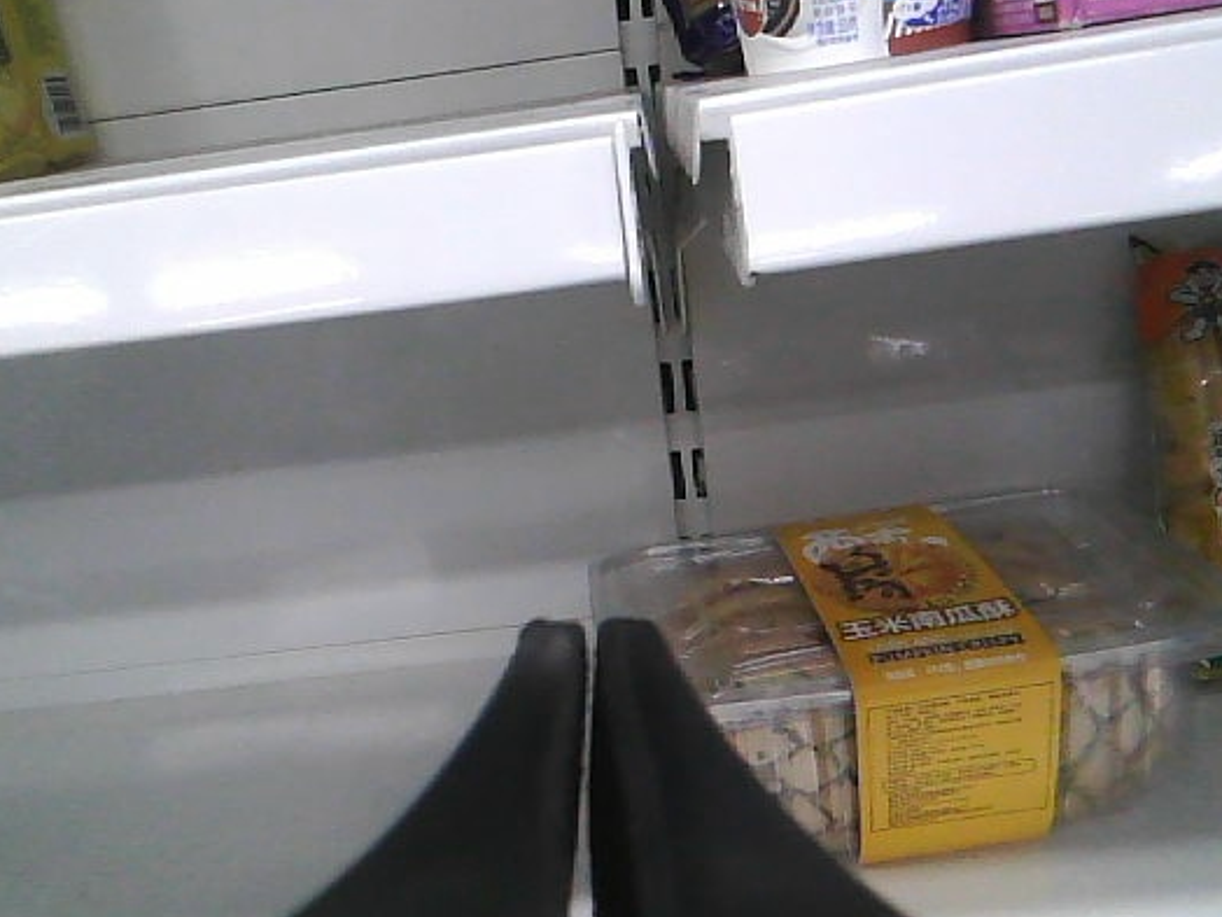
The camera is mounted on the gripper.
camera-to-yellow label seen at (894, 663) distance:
43.3 centimetres
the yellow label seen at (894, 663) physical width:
8.1 centimetres
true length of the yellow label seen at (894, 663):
15.9 centimetres
